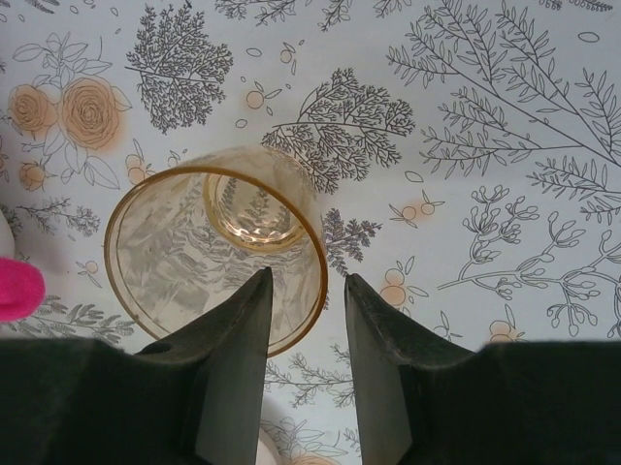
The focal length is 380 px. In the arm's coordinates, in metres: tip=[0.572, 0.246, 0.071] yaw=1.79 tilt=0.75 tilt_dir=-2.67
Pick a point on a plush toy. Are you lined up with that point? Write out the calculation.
Plush toy: pixel (22, 286)
Going straight down, the gripper lands at: (332, 253)
Error right in the image: about -0.172 m
Error up in the image: about -0.021 m
Image right, in the arm's axes = (cos(yaw), sin(yaw)) = (cos(1.79), sin(1.79)) = (-0.217, 0.976)
Image up, in the arm's axes = (-sin(yaw), cos(yaw)) = (-0.976, -0.217)
Move = error right * image right + error up * image up = -0.172 * (-0.217, 0.976) + (-0.021) * (-0.976, -0.217) = (0.058, -0.163) m
Target = tip + move = (0.572, 0.246) + (0.058, -0.163) = (0.630, 0.083) m
Length of the move = sqrt(0.058^2 + (-0.163)^2) = 0.173 m
Lined up (within 0.02 m)? 0.173 >= 0.02, so no
